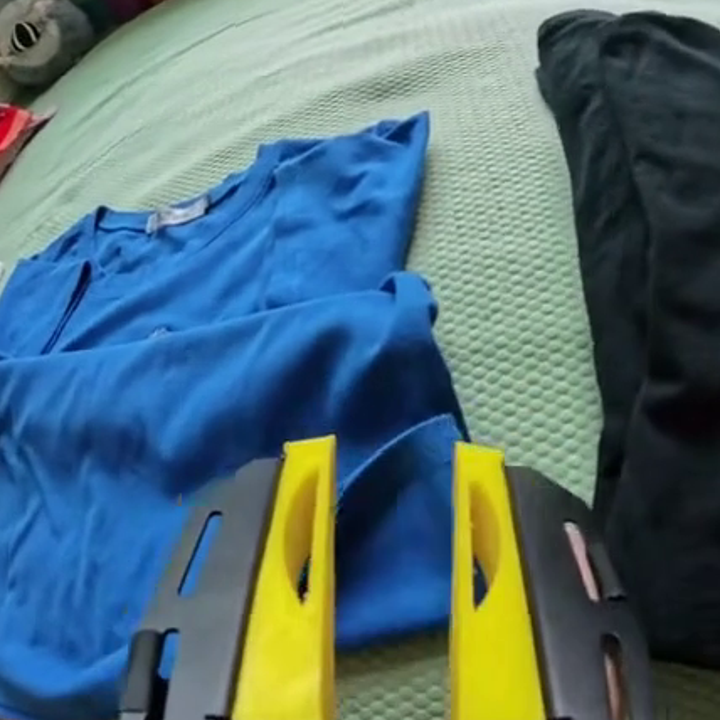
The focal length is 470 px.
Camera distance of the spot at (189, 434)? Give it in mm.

257 millimeters

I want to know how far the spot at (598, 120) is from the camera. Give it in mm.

217 millimeters

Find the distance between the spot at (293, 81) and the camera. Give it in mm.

468 millimeters

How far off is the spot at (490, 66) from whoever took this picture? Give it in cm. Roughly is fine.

38 centimeters

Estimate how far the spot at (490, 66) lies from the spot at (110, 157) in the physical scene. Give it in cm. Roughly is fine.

45 centimeters

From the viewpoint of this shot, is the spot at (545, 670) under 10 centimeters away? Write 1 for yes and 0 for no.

1

